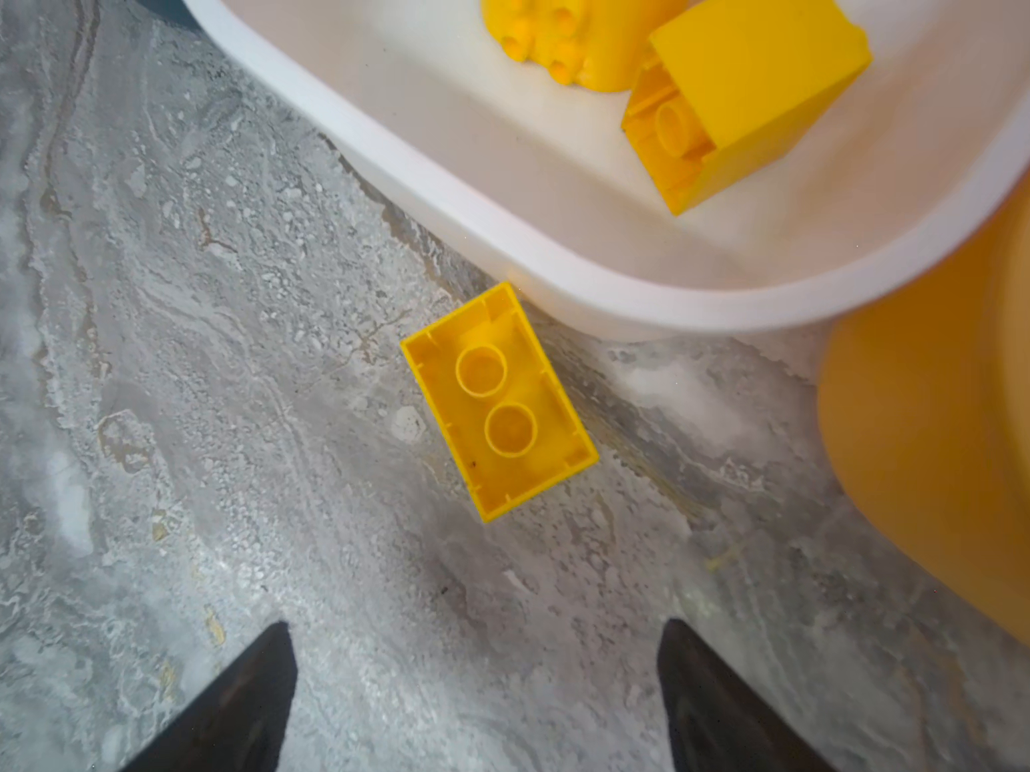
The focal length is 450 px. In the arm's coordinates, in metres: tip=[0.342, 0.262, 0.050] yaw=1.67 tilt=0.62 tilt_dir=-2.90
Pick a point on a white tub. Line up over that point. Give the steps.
White tub: at (501, 154)
Where the gripper would land: (480, 597)
Gap right in the image ≈ 0.007 m
Gap up in the image ≈ 0.125 m
Image right, in the arm's axes = (cos(yaw), sin(yaw)) = (cos(1.67), sin(1.67)) = (-0.099, 0.995)
Image up, in the arm's axes = (-sin(yaw), cos(yaw)) = (-0.995, -0.099)
Move = gap right × image right + gap up × image up = 0.007 × (-0.099, 0.995) + 0.125 × (-0.995, -0.099) = (-0.125, -0.005) m
New position = tip + move = (0.342, 0.262) + (-0.125, -0.005) = (0.217, 0.257) m
Length of the move = √((-0.125)² + (-0.005)²) = 0.125 m
Lined up already (within 0.02 m)? 0.125 ≥ 0.02, so no
